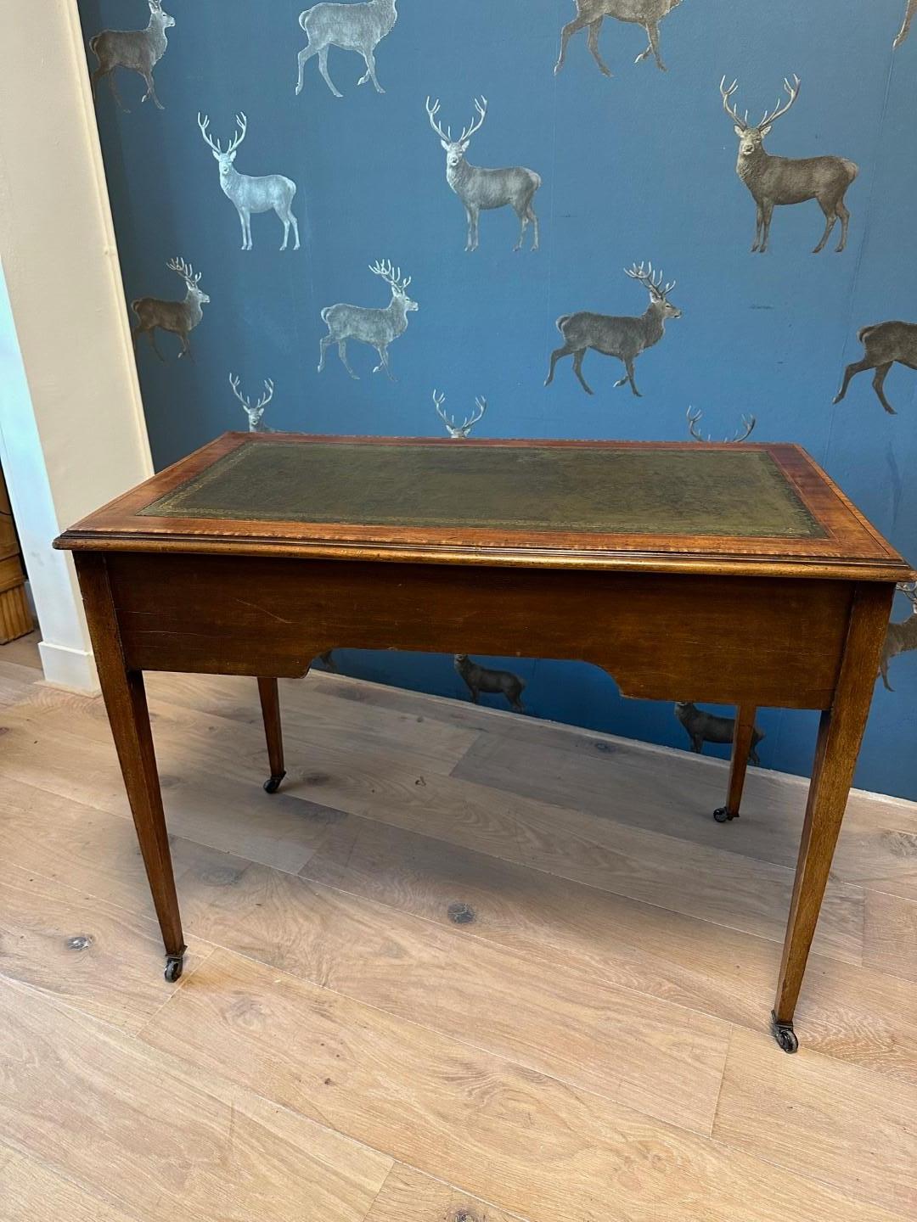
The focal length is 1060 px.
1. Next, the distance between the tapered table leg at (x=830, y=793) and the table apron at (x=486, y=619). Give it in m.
My estimate is 0.50 m.
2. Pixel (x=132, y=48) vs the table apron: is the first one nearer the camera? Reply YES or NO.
NO
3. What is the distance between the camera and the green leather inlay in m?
1.48 m, roughly.
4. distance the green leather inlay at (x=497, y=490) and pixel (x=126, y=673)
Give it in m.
It comes to 0.58 m.
